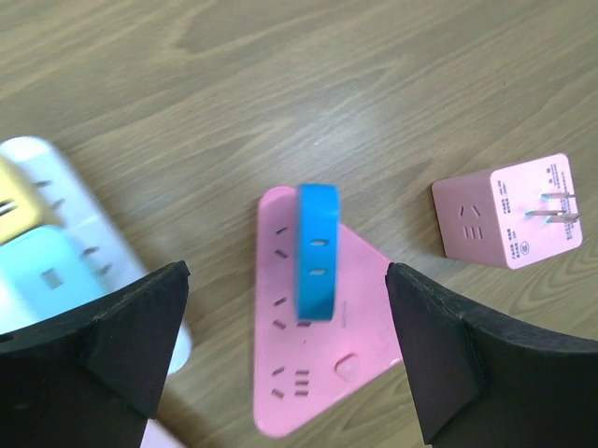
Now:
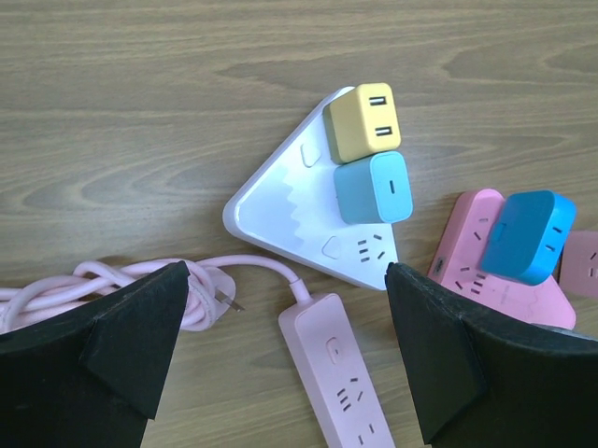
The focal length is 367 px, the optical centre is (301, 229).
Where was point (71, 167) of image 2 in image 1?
out of view
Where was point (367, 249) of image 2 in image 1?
hidden
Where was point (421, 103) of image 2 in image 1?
[164, 105]
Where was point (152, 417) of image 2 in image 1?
on the gripper
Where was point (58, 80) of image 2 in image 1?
out of view
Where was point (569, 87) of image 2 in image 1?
[368, 0]
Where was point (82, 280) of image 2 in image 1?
out of view
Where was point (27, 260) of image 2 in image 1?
out of view
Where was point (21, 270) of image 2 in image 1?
out of view
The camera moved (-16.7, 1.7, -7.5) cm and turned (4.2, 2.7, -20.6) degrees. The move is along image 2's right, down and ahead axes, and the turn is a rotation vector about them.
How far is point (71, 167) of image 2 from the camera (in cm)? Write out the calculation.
Same point in image 1: out of view, so can't triangulate
Estimated depth ≈ 24.7 cm
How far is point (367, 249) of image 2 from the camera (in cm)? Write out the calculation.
Same point in image 1: hidden, so can't triangulate
Estimated depth ≈ 26.2 cm
